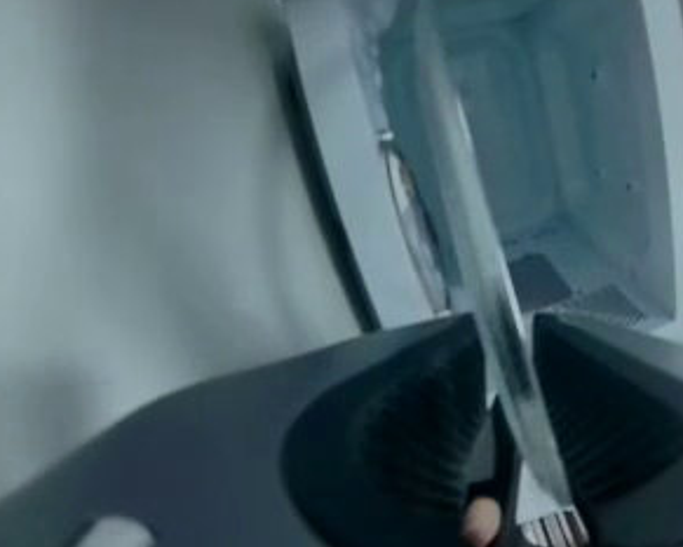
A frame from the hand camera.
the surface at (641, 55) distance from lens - 13.1 cm.
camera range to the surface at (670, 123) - 13.7 cm.
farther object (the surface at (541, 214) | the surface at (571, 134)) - The surface at (541, 214).
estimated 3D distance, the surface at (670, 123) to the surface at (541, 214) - 29.9 cm.
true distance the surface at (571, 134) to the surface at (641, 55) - 17.9 cm.
